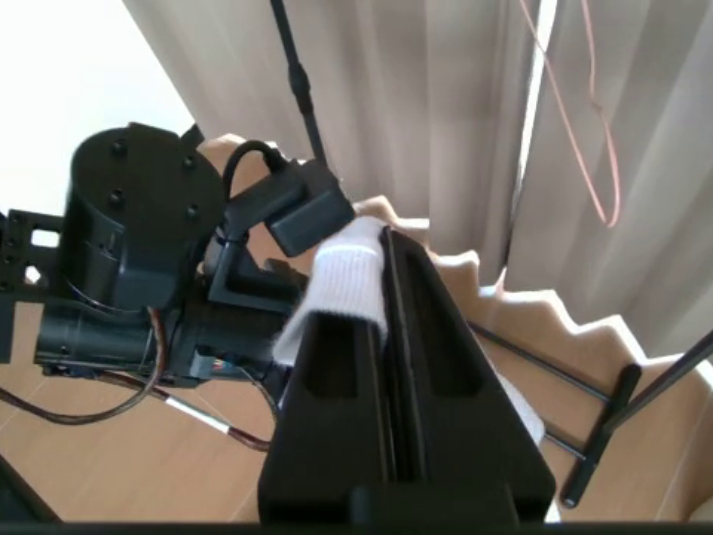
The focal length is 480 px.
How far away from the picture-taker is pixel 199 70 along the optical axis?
5.237ft

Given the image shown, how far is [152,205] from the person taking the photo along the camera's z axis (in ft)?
0.688

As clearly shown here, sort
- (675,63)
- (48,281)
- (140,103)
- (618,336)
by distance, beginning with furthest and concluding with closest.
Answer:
(140,103) → (618,336) → (675,63) → (48,281)

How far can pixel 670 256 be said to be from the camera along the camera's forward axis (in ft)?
3.290

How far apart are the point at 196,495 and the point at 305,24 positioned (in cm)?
124.9

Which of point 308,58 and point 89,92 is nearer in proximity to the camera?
point 308,58

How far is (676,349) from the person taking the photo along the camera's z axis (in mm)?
1216

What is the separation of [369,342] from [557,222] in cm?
109.3

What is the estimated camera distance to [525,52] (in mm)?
771

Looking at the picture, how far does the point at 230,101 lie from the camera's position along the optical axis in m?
1.636

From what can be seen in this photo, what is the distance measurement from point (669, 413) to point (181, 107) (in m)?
1.925

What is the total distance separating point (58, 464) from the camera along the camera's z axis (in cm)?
142.9

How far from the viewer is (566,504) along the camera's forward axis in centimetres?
114.7

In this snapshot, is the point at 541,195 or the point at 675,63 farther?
the point at 541,195

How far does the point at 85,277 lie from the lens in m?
0.218

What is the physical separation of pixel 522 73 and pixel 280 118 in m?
0.879

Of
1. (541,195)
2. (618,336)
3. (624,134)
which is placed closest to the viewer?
(624,134)

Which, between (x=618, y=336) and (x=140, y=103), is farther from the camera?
(x=140, y=103)

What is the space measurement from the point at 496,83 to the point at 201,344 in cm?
78.9

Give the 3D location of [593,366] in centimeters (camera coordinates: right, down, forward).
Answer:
(64.5, 26.9, 133.4)

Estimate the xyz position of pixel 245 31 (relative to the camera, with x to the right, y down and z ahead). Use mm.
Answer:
(-288, -614, 1243)

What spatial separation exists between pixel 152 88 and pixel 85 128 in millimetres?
298

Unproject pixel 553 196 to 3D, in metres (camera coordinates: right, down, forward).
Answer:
(0.411, -0.147, 1.022)
